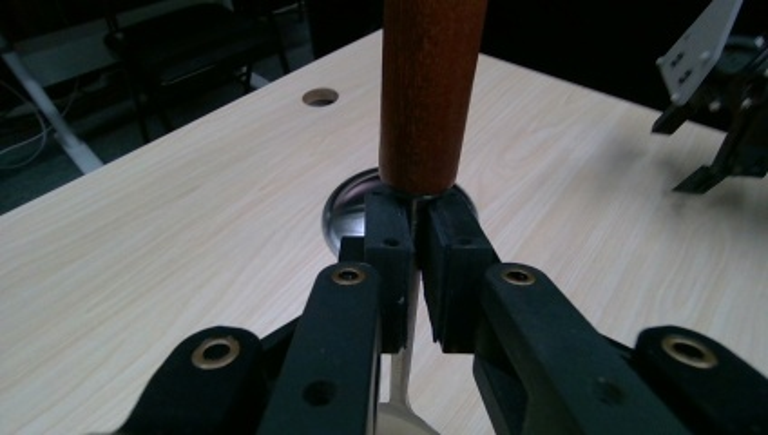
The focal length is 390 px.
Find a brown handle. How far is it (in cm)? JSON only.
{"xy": [433, 28], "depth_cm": 7.2}
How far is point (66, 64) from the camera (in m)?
1.313
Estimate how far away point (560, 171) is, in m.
0.425
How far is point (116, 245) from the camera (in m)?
0.361
